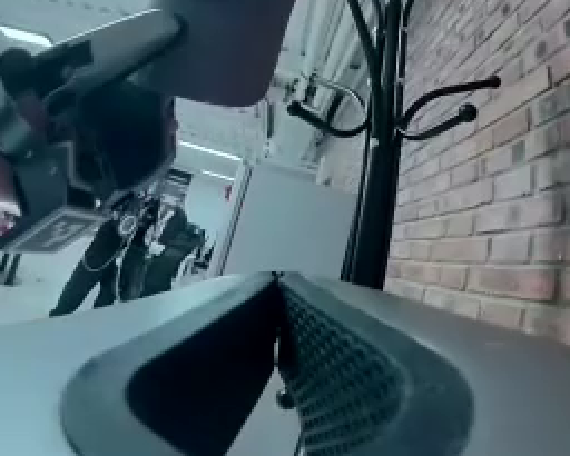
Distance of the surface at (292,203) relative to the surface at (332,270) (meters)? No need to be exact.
Approximately 0.34 m.
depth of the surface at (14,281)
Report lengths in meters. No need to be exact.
Approximately 3.27 m.
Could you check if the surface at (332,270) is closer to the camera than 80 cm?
No.
